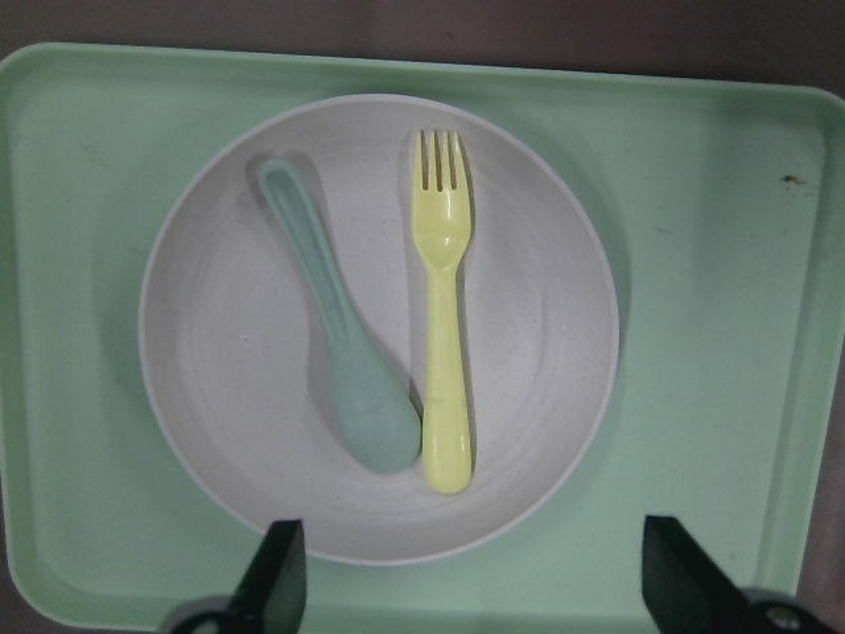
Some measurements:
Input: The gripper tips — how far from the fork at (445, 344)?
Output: 4.6 inches
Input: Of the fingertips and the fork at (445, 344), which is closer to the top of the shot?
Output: the fork at (445, 344)
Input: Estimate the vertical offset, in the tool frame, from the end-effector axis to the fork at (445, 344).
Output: 1.4 inches up
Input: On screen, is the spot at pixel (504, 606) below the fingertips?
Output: yes
